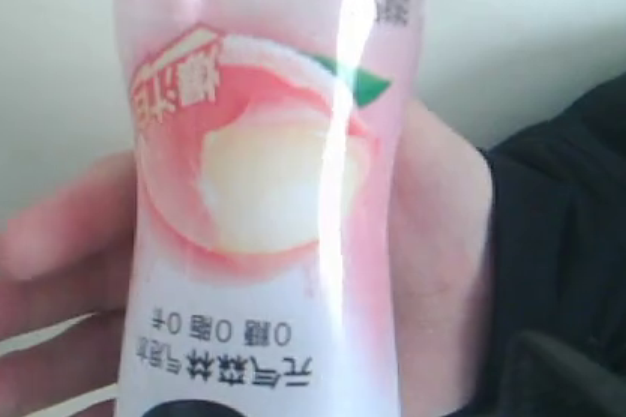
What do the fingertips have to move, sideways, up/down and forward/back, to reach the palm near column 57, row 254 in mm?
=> 40 millimeters left, 1 millimeter up and 47 millimeters forward, gripper frame.
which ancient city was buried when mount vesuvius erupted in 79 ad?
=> pompeii was buried by that eruption.
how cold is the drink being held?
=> can't tell from a photo
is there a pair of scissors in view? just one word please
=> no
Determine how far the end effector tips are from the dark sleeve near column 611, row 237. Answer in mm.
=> I'd put it at 120 millimeters.
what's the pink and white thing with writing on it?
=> a drink bottle
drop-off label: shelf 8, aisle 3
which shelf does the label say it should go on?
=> the label says it should go on shelf 8.
